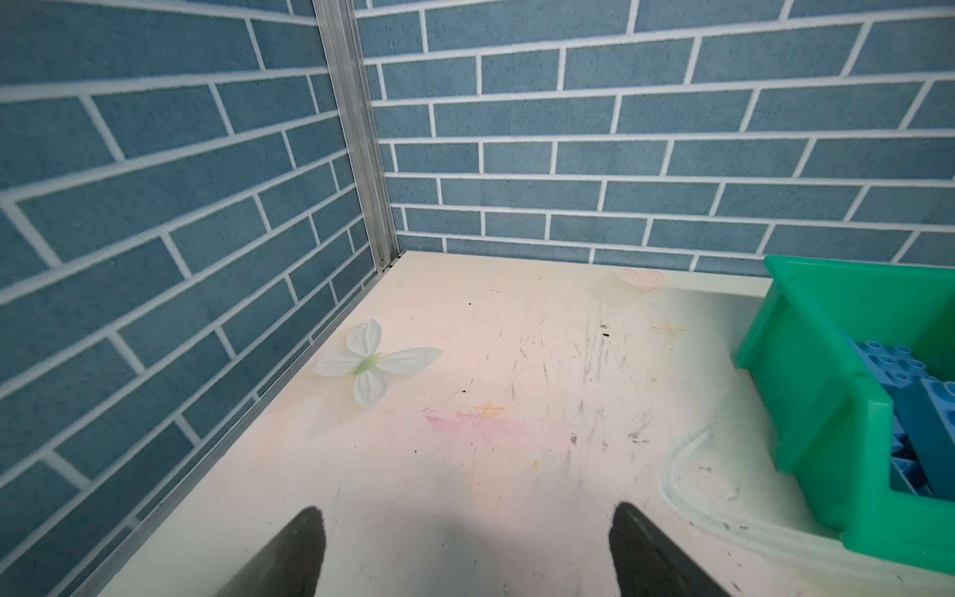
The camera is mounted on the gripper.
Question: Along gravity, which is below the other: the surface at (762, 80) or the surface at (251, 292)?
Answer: The surface at (251, 292)

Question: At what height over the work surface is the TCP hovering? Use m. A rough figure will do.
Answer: ~0.12 m

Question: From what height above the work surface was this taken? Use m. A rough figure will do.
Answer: ~0.21 m

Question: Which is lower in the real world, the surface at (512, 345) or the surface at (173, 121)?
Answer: The surface at (512, 345)

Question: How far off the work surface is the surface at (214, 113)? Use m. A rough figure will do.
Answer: ~0.19 m

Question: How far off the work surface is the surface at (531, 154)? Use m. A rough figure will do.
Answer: ~0.12 m

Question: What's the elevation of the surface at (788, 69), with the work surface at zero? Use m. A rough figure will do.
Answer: ~0.18 m

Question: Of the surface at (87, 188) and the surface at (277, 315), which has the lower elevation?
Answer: The surface at (277, 315)

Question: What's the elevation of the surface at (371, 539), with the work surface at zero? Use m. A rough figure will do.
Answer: ~0.00 m

